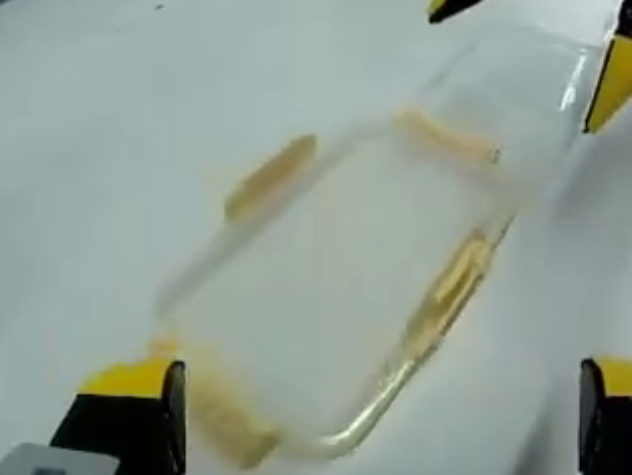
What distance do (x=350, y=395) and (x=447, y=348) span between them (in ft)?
0.148

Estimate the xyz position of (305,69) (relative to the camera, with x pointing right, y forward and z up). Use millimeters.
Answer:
(-11, 316, 129)

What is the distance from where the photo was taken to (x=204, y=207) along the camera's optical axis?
0.238 metres

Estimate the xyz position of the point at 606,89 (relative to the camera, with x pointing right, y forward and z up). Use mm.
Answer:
(130, 152, 64)

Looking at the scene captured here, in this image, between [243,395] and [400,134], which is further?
[400,134]

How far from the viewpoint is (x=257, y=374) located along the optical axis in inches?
6.94

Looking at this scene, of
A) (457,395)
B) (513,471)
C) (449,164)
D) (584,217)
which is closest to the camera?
(513,471)

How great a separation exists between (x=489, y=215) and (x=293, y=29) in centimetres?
26.6

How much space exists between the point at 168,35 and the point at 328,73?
0.208 metres

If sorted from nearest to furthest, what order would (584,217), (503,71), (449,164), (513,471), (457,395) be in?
(513,471) → (457,395) → (584,217) → (449,164) → (503,71)

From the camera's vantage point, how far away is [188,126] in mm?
289

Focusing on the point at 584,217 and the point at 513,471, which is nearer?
the point at 513,471

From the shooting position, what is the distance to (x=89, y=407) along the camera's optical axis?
88 millimetres

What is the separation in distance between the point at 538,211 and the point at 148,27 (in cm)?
44.5

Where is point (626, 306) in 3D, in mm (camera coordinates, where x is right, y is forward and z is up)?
(144, 163, -39)

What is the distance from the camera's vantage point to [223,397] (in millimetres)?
171

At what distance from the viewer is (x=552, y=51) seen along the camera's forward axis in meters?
0.305

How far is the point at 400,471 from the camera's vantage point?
0.144m

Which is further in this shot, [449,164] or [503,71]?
[503,71]

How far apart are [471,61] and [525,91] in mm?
55

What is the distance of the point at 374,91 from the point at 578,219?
16.5 centimetres

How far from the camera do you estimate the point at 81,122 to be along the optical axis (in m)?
0.315

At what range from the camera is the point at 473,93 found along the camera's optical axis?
0.275 metres
